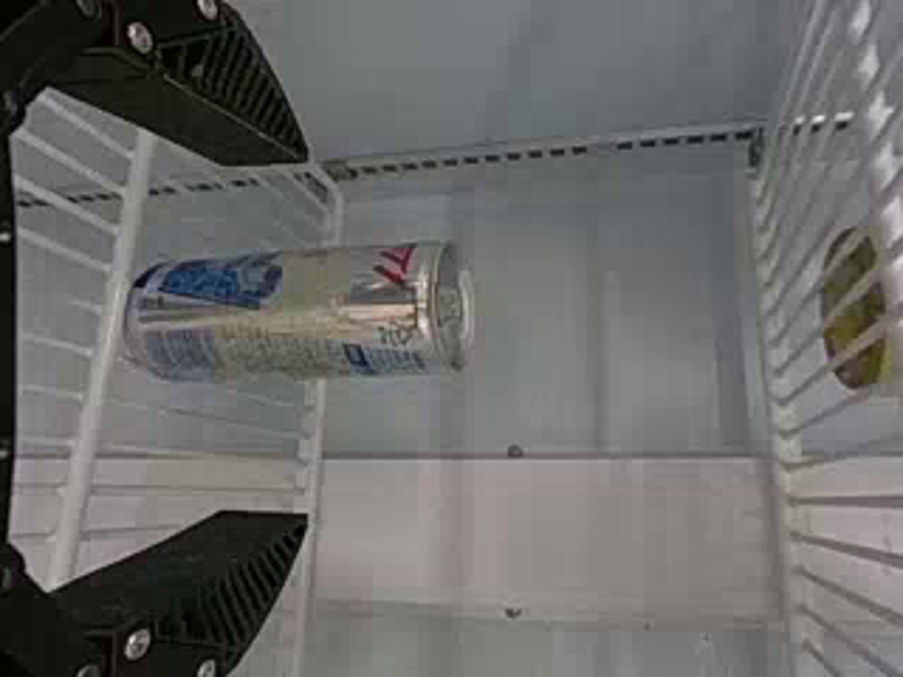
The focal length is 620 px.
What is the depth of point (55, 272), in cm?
49.0
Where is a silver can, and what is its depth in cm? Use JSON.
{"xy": [345, 311], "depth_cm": 22.4}
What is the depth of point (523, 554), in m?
0.351
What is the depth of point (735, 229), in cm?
39.1
